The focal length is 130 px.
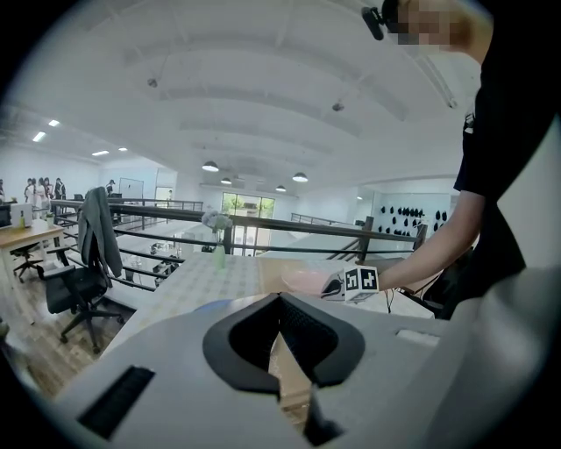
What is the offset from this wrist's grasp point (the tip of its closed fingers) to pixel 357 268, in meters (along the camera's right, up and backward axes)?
(0.183, -0.053, -0.186)

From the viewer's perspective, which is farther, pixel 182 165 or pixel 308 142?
pixel 182 165

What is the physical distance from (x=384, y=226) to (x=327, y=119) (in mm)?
3728

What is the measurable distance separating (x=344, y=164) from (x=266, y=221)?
153.43 inches

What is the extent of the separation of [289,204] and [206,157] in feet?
12.730

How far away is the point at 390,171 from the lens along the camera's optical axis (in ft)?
8.150

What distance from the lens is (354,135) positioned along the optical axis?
2.883 m

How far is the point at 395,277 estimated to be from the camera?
0.273 meters

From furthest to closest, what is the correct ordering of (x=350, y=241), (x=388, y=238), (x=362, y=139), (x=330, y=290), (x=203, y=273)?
1. (x=362, y=139)
2. (x=350, y=241)
3. (x=388, y=238)
4. (x=203, y=273)
5. (x=330, y=290)

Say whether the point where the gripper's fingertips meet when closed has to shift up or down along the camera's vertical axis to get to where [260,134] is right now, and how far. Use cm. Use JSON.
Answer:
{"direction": "up", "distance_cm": 282.6}

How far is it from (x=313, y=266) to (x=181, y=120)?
492.7 centimetres

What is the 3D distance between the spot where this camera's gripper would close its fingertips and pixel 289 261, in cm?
85.8

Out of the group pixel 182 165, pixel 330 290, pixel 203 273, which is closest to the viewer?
pixel 330 290

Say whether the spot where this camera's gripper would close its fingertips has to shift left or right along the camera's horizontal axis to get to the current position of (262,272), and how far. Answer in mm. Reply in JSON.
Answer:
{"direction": "left", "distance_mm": 109}

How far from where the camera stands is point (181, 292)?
1.371 ft

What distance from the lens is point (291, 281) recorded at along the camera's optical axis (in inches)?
26.02

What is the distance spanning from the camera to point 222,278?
0.588 meters

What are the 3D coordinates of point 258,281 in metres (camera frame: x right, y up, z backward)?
(-0.110, -0.271, -0.623)

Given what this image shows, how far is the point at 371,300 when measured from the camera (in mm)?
526

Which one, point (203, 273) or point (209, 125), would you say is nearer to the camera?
point (203, 273)

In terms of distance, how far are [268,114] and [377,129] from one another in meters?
2.748

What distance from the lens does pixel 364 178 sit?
3178 mm

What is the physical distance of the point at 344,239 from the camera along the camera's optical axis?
2.594 meters

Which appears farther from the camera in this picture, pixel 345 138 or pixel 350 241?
pixel 345 138

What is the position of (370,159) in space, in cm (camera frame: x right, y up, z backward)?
(238.2, 178.2, -290.8)

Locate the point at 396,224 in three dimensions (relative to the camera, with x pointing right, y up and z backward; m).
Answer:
(3.759, 0.044, -3.495)

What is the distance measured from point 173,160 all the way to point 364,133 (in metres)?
6.368
